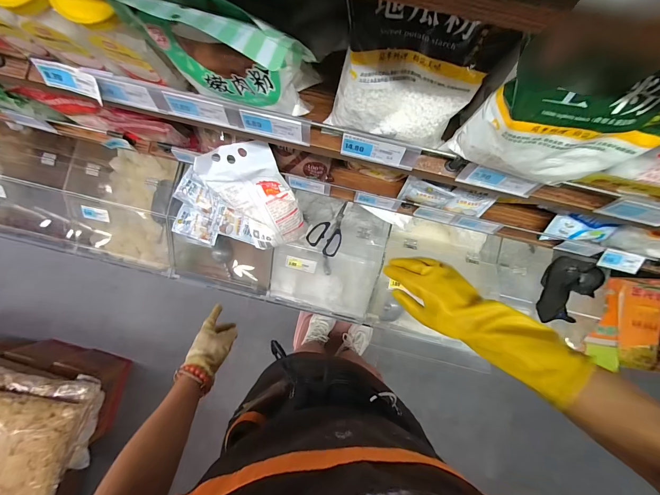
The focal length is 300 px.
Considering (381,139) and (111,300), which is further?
(111,300)

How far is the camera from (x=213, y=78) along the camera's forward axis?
0.335m

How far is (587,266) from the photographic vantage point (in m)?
0.772

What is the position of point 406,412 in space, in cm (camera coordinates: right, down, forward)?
(15.7, 34.2, 62.9)

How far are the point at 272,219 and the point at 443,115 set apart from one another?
46.6 cm

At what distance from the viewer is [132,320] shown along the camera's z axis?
1713mm

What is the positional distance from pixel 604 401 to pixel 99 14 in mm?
599

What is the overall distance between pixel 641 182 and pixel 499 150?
0.208 meters

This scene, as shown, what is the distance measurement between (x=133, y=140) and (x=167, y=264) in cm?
38.8

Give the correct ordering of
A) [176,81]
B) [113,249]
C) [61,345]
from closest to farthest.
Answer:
[176,81]
[113,249]
[61,345]

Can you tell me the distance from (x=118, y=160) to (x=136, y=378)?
1.225 meters

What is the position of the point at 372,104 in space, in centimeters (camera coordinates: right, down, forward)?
(4.6, -15.5, 32.9)

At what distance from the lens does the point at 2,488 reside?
108.0 cm

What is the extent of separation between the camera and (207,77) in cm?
33.3

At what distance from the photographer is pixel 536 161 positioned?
12.17 inches

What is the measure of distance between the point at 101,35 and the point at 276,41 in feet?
0.659

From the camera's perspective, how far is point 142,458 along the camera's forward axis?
37.0 centimetres

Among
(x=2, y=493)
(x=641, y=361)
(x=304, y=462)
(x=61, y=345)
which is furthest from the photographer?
(x=61, y=345)

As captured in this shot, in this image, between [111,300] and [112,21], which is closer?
[112,21]

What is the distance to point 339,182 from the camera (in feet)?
2.241

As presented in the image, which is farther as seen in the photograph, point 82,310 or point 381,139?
point 82,310

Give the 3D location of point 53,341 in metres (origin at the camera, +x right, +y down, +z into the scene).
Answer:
(-1.466, 0.496, 1.612)

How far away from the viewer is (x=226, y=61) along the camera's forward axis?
0.310 metres
